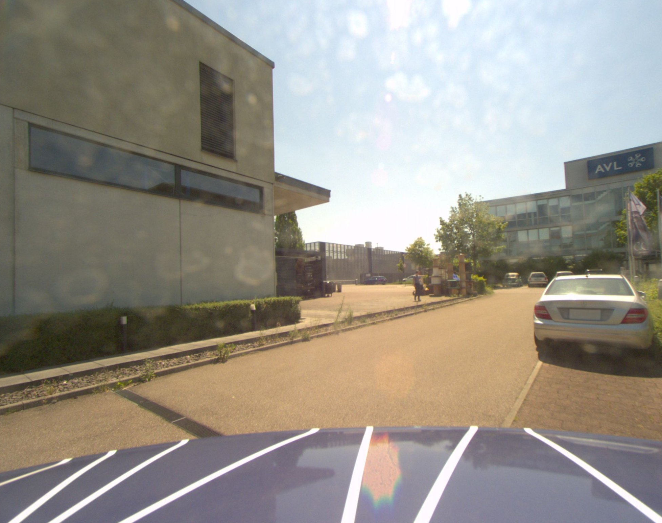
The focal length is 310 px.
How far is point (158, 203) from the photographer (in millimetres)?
8535

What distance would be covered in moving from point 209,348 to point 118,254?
3.02 m

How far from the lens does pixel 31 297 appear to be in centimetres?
679

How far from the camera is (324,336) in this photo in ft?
28.7

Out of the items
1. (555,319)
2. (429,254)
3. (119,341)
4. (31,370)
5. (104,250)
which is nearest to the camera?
(555,319)

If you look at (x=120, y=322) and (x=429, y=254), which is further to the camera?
(x=429, y=254)

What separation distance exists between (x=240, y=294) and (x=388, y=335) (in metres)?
4.74

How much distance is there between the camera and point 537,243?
35627 millimetres

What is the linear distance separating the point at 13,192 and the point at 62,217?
744mm

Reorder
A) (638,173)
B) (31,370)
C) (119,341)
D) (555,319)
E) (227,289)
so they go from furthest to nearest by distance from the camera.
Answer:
(638,173) > (227,289) > (119,341) > (31,370) > (555,319)

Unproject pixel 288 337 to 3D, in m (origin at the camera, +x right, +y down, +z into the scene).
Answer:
(-1.03, 2.03, 8.32)

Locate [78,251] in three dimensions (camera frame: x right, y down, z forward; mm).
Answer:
(-5245, -180, 7339)

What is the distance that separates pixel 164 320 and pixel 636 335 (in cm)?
875

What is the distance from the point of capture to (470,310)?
13337mm

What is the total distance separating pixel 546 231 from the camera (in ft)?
115

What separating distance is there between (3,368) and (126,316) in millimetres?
1870

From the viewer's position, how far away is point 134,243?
8097mm

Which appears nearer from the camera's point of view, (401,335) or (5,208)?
(5,208)

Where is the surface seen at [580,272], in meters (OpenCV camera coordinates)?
(26.53, 1.16, 29.29)

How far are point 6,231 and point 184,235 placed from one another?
10.4 feet

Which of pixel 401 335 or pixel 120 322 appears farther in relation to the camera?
pixel 401 335

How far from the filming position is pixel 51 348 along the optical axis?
19.5 ft

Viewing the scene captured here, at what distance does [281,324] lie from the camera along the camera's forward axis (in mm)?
9613
